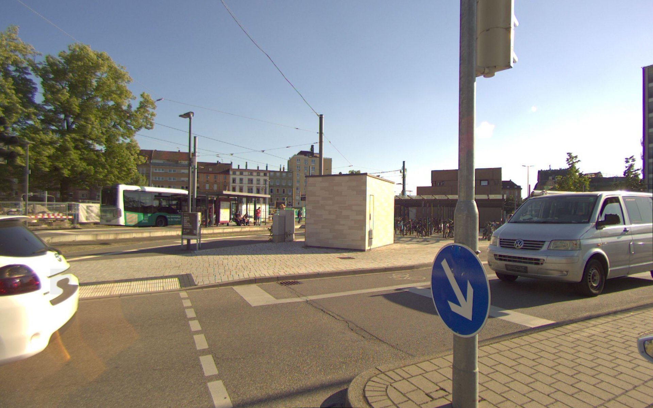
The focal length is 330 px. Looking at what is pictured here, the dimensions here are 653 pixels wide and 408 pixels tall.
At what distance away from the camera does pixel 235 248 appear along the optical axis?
1154 centimetres

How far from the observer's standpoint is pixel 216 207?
28335 mm

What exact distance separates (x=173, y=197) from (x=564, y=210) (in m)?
28.5

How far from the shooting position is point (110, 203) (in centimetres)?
2401

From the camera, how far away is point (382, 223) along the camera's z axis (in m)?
14.9

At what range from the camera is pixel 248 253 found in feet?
34.1

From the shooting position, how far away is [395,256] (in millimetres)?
10325

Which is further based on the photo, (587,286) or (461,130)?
(587,286)

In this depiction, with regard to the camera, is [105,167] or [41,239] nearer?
[41,239]

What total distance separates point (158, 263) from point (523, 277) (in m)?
8.66

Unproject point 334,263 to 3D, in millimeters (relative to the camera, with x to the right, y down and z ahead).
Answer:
(135, 1479, 9043)

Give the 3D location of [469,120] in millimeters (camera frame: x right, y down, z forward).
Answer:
(924, -540, 2195)

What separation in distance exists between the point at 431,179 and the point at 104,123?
42.6m

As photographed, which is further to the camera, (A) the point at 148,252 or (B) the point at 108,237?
(B) the point at 108,237

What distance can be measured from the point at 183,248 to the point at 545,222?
1031cm

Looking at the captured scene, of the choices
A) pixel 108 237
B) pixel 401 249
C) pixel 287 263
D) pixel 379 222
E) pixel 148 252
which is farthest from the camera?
pixel 108 237

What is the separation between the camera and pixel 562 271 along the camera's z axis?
6.19 metres

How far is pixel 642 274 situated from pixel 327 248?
344 inches

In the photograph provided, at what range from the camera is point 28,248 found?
9.51 feet

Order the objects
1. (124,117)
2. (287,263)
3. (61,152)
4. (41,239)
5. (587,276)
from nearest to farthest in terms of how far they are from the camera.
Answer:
(41,239), (587,276), (287,263), (61,152), (124,117)

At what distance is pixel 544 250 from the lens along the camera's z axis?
633 centimetres

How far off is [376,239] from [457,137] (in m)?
12.1

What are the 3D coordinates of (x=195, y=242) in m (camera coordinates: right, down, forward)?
(-4.64, 1.21, 11.63)
